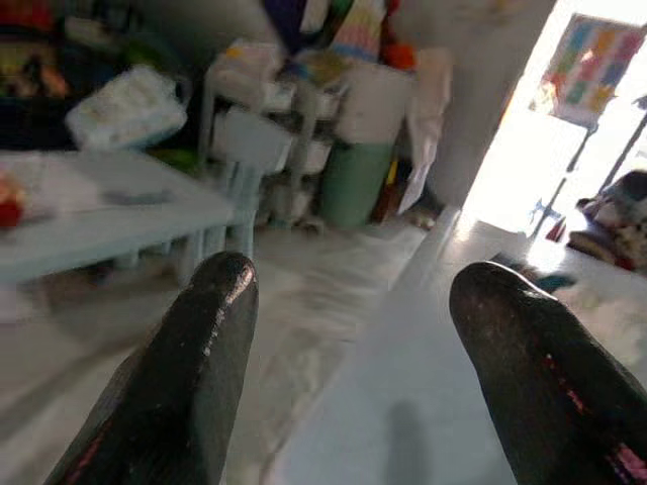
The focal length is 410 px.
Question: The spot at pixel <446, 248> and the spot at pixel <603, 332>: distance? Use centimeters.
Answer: They're about 24.3 centimeters apart.

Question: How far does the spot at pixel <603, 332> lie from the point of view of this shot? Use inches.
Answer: The spot at pixel <603, 332> sits about 16.2 inches away.

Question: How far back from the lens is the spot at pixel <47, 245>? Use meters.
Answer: Roughly 0.812 meters from the viewpoint.

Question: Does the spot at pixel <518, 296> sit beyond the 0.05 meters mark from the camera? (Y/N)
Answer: Y

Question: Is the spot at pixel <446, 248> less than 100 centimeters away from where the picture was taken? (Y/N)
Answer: Y

